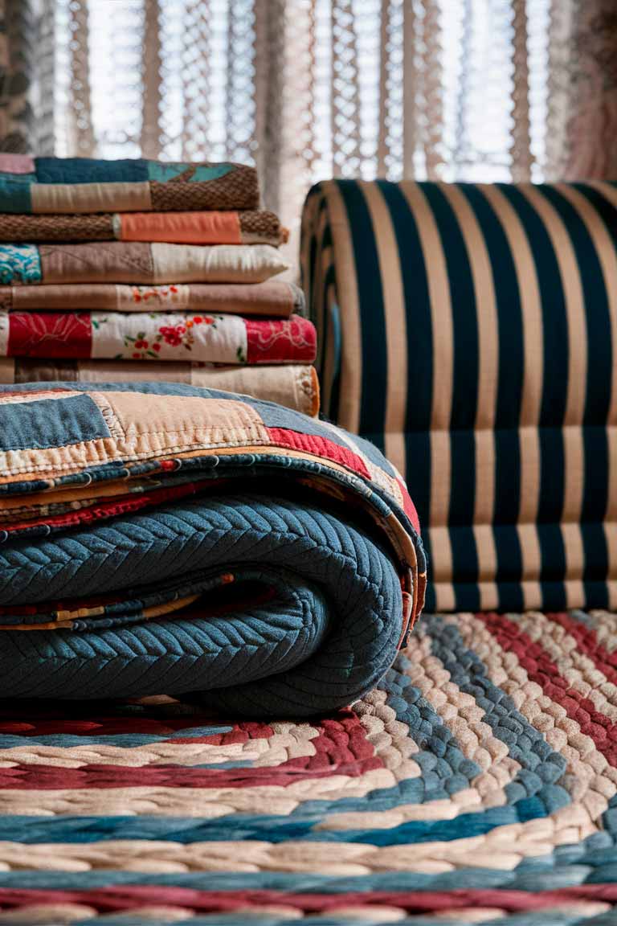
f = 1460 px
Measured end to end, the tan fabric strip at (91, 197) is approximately 0.12 m.
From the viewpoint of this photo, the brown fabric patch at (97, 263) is 1.40 m away.
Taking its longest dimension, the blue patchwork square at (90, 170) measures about 0.11 m.
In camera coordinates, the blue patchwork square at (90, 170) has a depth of 1.46 m.
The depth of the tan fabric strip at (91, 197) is 1.43 m.
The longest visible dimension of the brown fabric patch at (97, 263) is 0.11 m.
